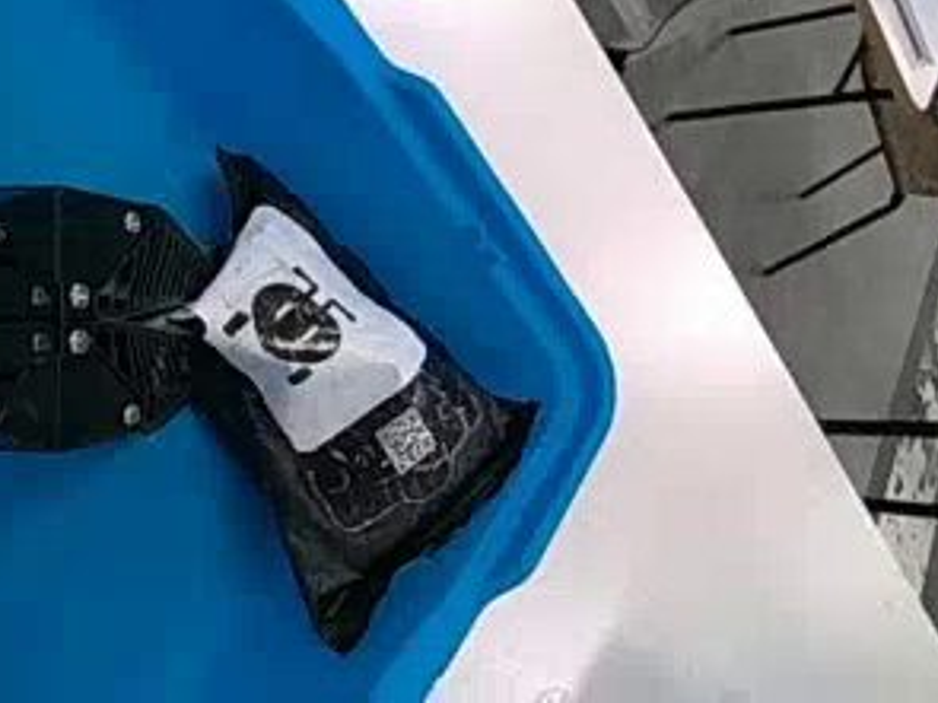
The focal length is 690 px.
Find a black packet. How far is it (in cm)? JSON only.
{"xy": [379, 488], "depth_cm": 19.2}
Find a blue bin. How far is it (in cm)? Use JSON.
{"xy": [74, 577], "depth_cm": 18.4}
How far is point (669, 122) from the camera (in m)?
1.718
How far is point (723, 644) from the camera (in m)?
0.368
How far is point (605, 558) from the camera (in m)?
0.319
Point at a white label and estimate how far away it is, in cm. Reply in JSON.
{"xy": [322, 348], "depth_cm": 18.9}
